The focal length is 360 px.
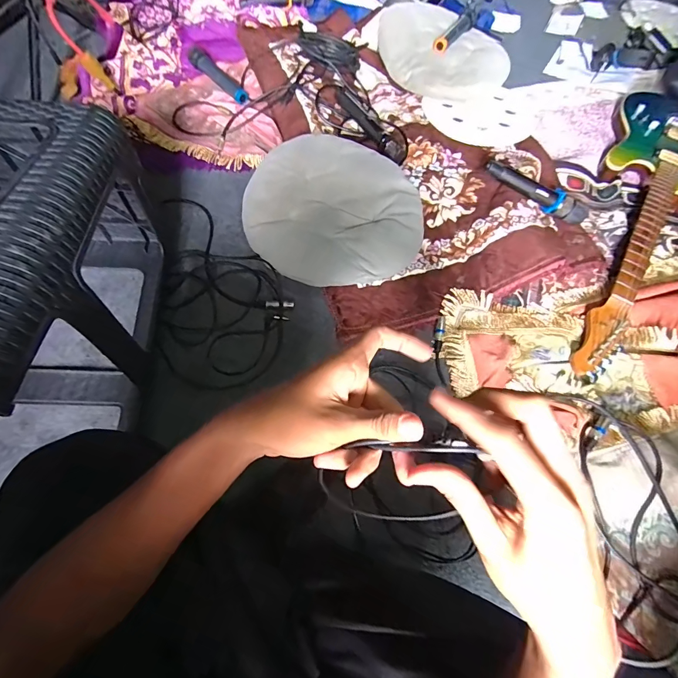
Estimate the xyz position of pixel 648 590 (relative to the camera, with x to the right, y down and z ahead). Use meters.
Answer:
(0.459, 0.373, 0.531)

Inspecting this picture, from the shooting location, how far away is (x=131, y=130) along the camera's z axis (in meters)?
0.873

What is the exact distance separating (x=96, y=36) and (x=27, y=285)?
43.94 inches

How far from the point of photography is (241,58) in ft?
3.375

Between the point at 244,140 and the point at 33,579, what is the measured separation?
0.911 m

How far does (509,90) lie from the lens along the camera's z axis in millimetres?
1001

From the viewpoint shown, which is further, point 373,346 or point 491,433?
point 373,346

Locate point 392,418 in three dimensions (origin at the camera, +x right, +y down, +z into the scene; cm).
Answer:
(3.6, 5.3, 24.2)

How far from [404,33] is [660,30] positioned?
893 mm

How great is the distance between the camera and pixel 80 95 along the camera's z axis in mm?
897

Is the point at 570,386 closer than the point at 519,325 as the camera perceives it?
Yes

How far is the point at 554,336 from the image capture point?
0.674 metres

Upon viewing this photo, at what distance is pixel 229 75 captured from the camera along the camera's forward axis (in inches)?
37.92

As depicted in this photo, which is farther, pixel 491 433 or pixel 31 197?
pixel 31 197

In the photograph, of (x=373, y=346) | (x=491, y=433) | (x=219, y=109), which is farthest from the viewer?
(x=219, y=109)

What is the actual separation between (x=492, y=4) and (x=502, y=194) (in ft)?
3.024

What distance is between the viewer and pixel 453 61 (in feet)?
3.182

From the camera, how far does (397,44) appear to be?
3.164 ft

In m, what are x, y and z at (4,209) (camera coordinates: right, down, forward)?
(-0.344, -0.134, 0.370)

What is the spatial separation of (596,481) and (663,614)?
0.192m

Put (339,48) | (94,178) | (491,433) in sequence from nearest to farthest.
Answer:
(491,433) → (94,178) → (339,48)

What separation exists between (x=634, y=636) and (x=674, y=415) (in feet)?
1.170

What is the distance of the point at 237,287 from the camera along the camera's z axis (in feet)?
2.403
